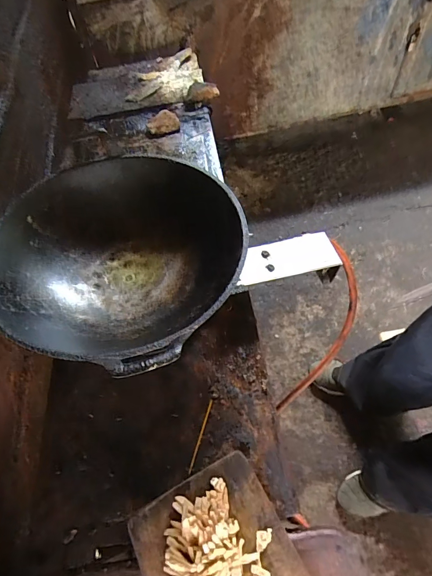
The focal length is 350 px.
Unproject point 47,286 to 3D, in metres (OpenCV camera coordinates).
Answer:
(-0.270, -0.004, 0.552)

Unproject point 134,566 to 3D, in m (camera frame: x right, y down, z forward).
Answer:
(-0.114, 0.383, 0.500)

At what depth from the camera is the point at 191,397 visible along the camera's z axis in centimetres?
61.7

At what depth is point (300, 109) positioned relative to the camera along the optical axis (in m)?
1.66

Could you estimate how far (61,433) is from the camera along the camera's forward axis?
59.4cm

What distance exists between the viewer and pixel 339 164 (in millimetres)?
1677

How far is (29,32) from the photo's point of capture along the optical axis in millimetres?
1085

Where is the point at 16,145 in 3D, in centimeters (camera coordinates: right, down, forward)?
(-52.5, -37.4, 88.6)

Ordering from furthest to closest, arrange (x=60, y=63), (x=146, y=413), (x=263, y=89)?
(x=263, y=89)
(x=60, y=63)
(x=146, y=413)

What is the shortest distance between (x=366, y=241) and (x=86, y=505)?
1330 millimetres

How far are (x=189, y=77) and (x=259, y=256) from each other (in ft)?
2.57

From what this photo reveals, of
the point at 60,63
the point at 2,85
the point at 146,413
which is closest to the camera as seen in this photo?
the point at 146,413

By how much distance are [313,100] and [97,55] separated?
0.99 m

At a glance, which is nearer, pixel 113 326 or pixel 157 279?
pixel 113 326

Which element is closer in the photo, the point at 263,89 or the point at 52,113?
the point at 52,113

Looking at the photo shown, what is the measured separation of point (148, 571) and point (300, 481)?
2.294 ft

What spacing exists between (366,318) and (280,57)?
3.590ft

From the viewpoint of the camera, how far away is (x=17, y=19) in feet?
3.28

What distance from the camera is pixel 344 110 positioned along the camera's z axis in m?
1.69

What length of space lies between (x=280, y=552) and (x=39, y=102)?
1297 mm

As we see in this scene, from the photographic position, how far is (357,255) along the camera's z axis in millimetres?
1429

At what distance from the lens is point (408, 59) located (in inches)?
60.16
